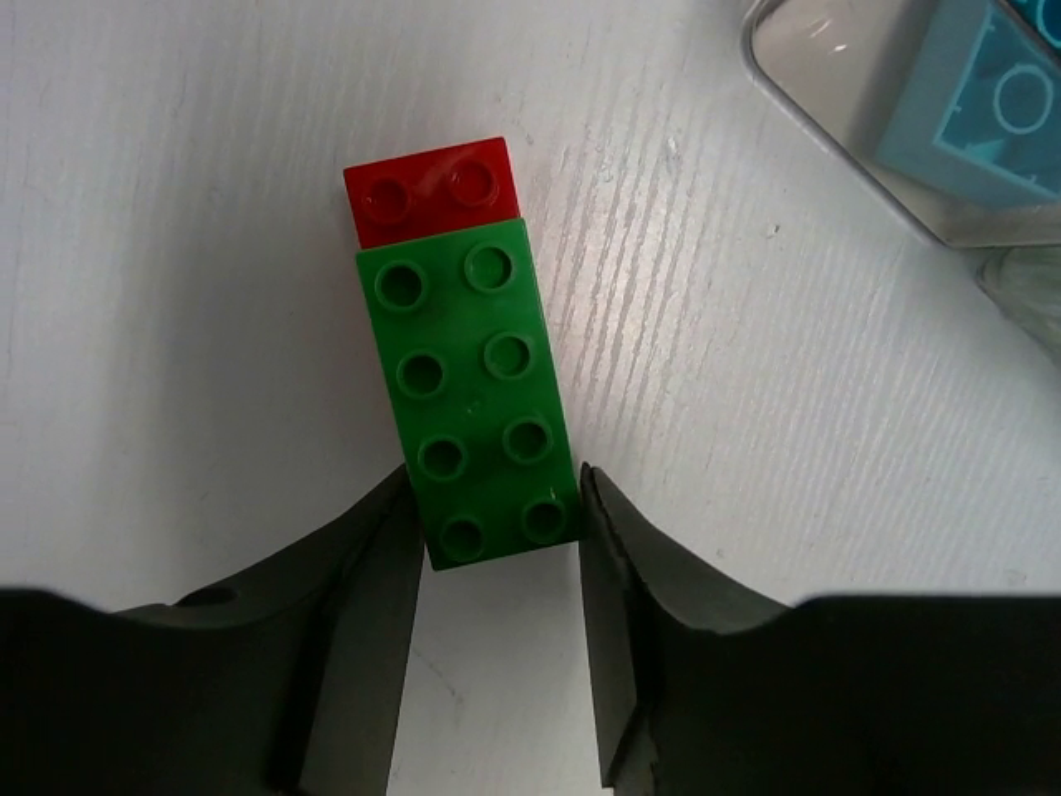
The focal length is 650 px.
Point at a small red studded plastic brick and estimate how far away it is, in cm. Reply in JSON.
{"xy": [428, 191], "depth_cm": 11.9}
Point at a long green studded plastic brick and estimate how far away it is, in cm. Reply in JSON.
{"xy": [473, 390], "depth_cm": 12.2}
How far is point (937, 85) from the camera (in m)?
0.130
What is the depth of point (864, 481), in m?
0.168
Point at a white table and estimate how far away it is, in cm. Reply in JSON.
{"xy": [199, 332], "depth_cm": 14.5}
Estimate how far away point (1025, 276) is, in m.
0.144
